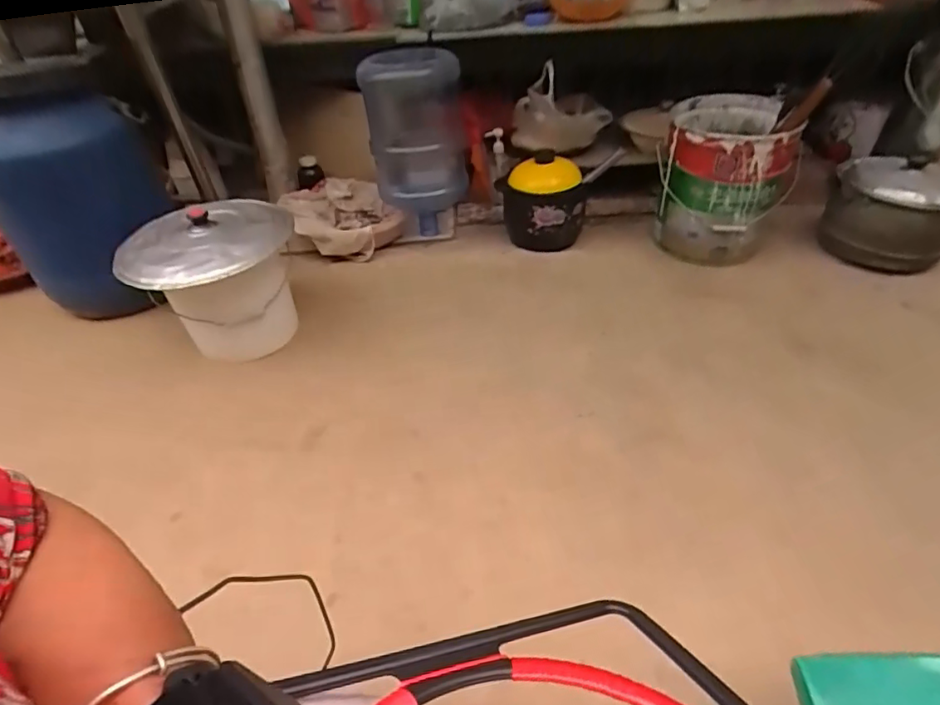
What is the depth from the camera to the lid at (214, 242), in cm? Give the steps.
Edges: (112, 264), (292, 225)
Actual size parallel to the image plane ≈ 37.7 cm
Size in pixels = sqrt((292 - 112)^2 + (264 - 225)^2) = 184 px
Focal length ≈ 530 px
Depth = focal length * actual size / size in pixels = 530 * 37.7 / 184 = 108.6 cm
